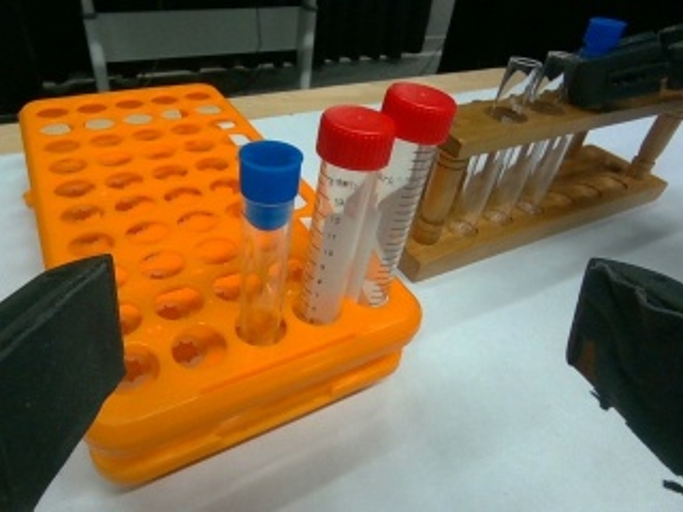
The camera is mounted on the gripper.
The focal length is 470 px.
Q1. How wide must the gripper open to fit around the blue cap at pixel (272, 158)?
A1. About 1.5cm, judging by the image.

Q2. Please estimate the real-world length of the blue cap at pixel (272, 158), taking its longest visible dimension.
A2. Looks like 2.3cm.

